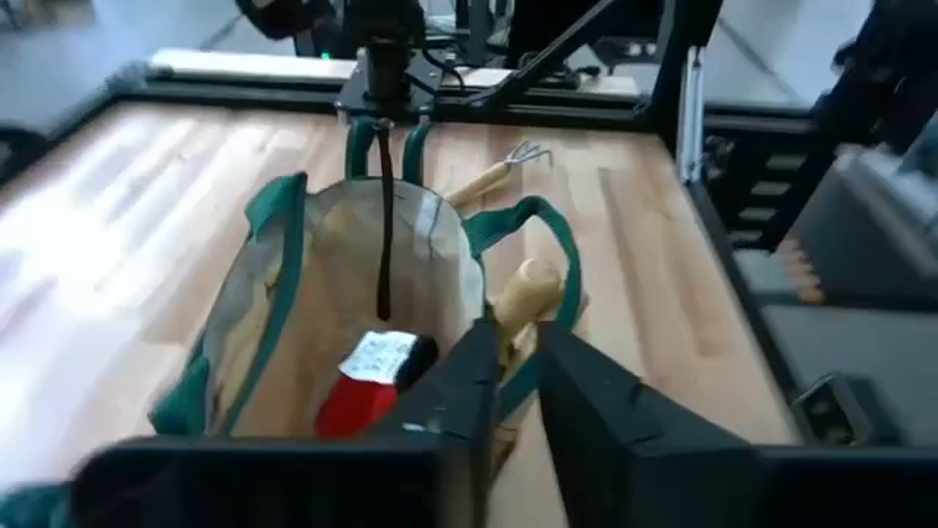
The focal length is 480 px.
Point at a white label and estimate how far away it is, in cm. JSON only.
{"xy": [373, 364], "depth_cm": 22.0}
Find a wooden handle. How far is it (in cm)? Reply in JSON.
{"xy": [496, 173], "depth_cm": 54.8}
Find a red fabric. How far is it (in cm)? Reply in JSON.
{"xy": [359, 402], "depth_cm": 20.9}
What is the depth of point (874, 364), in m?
1.556
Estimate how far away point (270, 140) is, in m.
0.620
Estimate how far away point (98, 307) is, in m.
0.400
